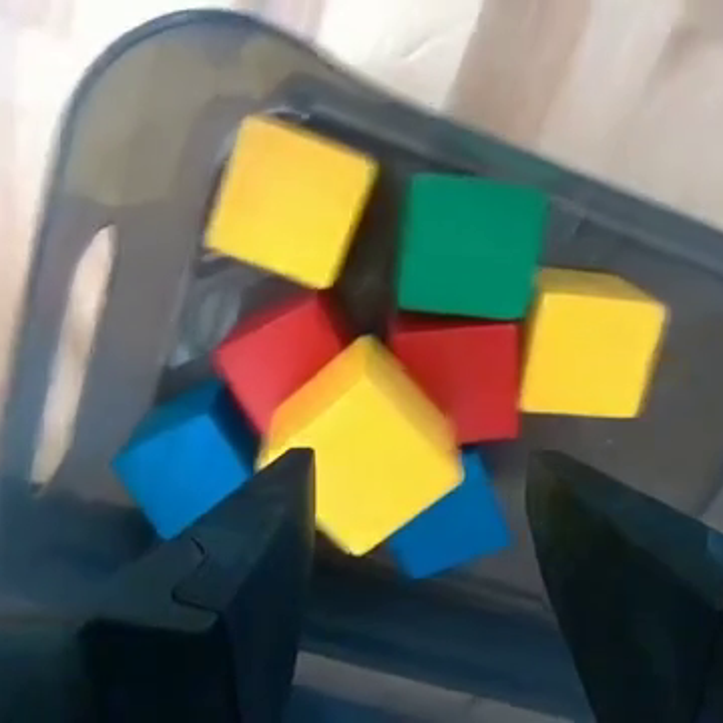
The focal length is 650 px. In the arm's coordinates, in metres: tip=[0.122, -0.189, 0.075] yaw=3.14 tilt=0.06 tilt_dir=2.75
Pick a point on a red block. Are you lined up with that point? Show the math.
Red block: at (458, 352)
Where the gripper would land: (394, 406)
Gap right in the picture ~ 0.017 m
Gap up in the picture ~ 0.005 m
Picture right, in the arm's axes = (cos(yaw), sin(yaw)) = (cos(3.14), sin(3.14)) = (-1.000, 0.002)
Picture up, in the arm's axes = (-sin(yaw), cos(yaw)) = (-0.002, -1.000)
Move = gap right * picture right + gap up * picture up = 0.017 * (-1.000, 0.002) + 0.005 * (-0.002, -1.000) = (-0.017, -0.005) m
New position = tip + move = (0.122, -0.189) + (-0.017, -0.005) = (0.105, -0.194) m
Distance to move = sqrt((-0.017)**2 + (-0.005)**2) = 0.018 m
Lined up (within 0.02 m)? 0.018 < 0.02, so yes
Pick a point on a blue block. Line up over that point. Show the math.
Blue block: at (454, 533)
Where the gripper would land: (394, 406)
Gap right in the picture ~ 0.019 m
Gap up in the picture ~ -0.047 m
Picture right, in the arm's axes = (cos(yaw), sin(yaw)) = (cos(3.14), sin(3.14)) = (-1.000, 0.002)
Picture up, in the arm's axes = (-sin(yaw), cos(yaw)) = (-0.002, -1.000)
Move = gap right * picture right + gap up * picture up = 0.019 * (-1.000, 0.002) + (-0.047) * (-0.002, -1.000) = (-0.019, 0.047) m
New position = tip + move = (0.122, -0.189) + (-0.019, 0.047) = (0.103, -0.142) m
Distance to move = sqrt((-0.019)**2 + 0.047**2) = 0.051 m
Lined up already (within 0.02 m)? 0.051 >= 0.02, so no
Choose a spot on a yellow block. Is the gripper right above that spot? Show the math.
Yellow block: at (298, 179)
Where the gripper would land: (394, 406)
Gap right in the picture ~ -0.019 m
Gap up in the picture ~ 0.044 m
Picture right, in the arm's axes = (cos(yaw), sin(yaw)) = (cos(3.14), sin(3.14)) = (-1.000, 0.002)
Picture up, in the arm's axes = (-sin(yaw), cos(yaw)) = (-0.002, -1.000)
Move = gap right * picture right + gap up * picture up = -0.019 * (-1.000, 0.002) + 0.044 * (-0.002, -1.000) = (0.019, -0.044) m
New position = tip + move = (0.122, -0.189) + (0.019, -0.044) = (0.141, -0.233) m
Distance to move = sqrt(0.019**2 + (-0.044)**2) = 0.048 m
Lined up (within 0.02 m)? 0.048 >= 0.02, so no
